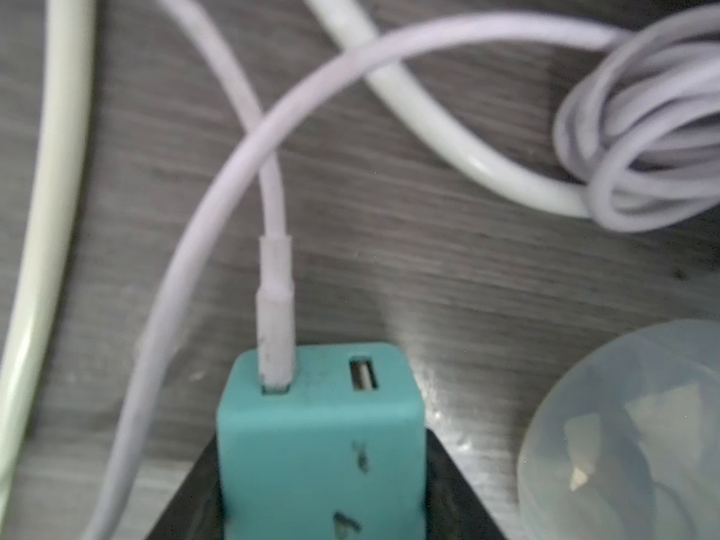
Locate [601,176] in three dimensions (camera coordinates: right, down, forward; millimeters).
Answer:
(47, -18, 78)

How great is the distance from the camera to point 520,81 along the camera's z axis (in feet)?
0.260

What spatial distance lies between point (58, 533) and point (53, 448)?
0.94 inches

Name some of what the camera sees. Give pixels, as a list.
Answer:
- clear cup (669, 440)
- lavender cable (275, 290)
- teal plug adapter (318, 475)

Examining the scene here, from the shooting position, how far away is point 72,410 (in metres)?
0.081

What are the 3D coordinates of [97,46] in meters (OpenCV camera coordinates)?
(-0.048, -0.038, 0.061)

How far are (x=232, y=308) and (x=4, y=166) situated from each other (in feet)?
0.167

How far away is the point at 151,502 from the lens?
9.3 centimetres

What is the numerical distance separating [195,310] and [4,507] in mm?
67

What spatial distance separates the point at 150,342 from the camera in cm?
8.0

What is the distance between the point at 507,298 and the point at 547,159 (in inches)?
1.23

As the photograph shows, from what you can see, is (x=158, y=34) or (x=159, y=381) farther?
(x=159, y=381)

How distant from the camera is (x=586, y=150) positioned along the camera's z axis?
0.078 metres

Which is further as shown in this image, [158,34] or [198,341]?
[198,341]

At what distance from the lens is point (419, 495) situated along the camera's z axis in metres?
0.074

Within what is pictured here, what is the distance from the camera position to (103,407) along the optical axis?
0.271 ft

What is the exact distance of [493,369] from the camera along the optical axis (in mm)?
101
